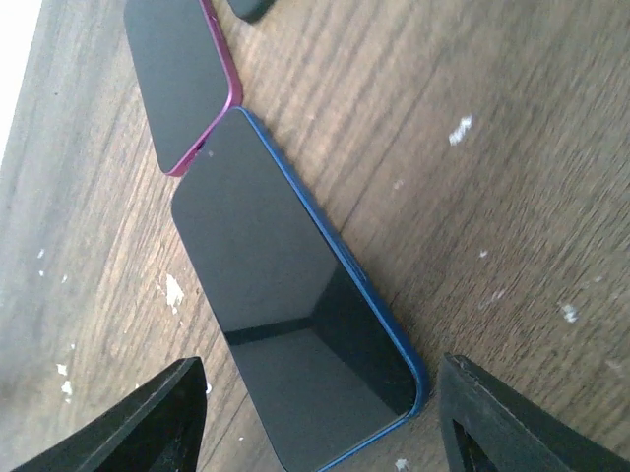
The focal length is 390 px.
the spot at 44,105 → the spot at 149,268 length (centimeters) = 29.6
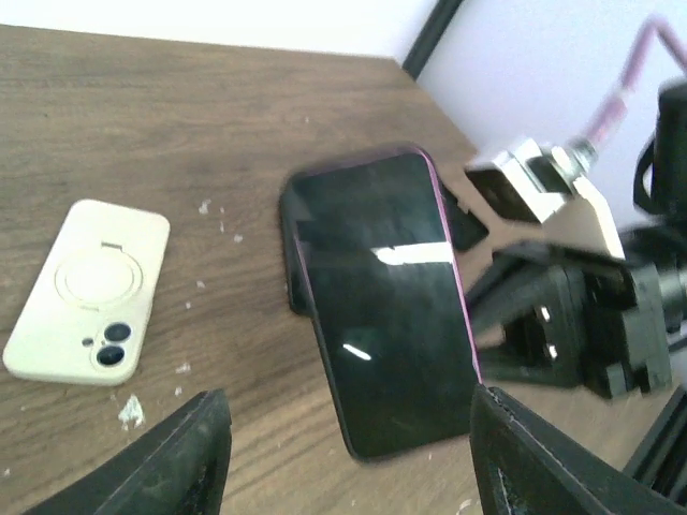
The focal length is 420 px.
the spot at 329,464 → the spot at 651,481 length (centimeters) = 35.8
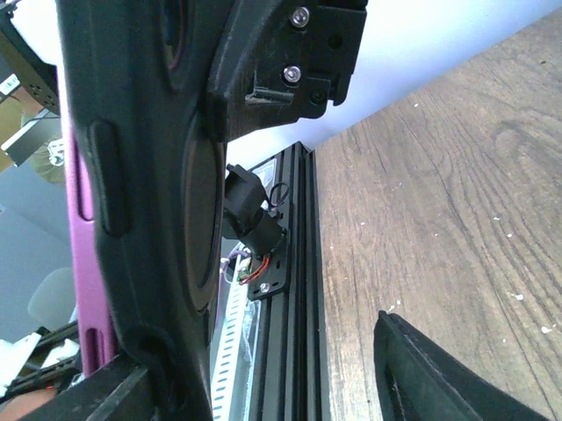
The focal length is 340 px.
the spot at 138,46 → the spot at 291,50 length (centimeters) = 10.2
